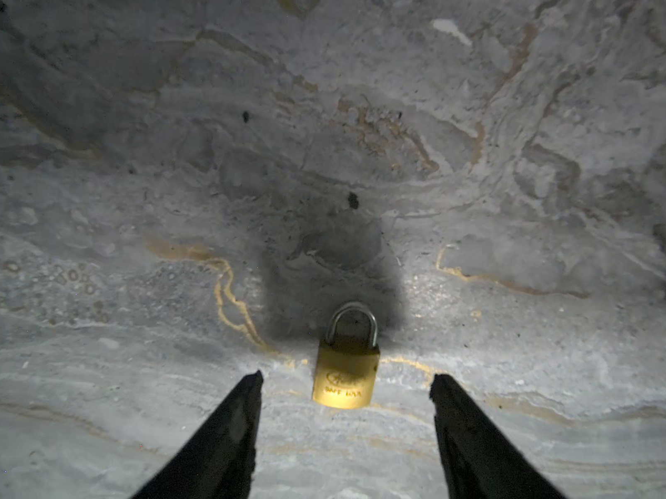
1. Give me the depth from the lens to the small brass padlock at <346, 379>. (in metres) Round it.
About 0.11 metres.
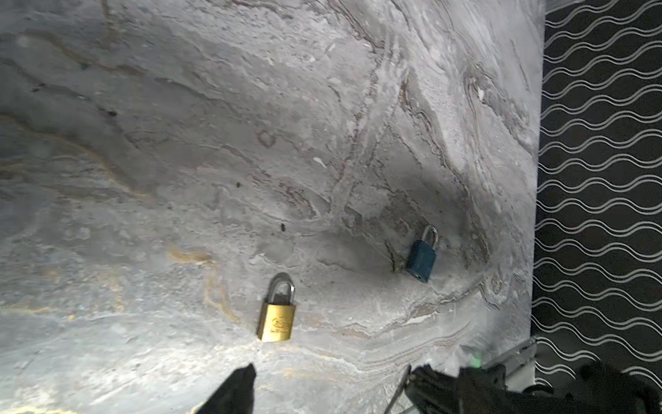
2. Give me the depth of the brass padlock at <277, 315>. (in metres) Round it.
About 0.23 metres.
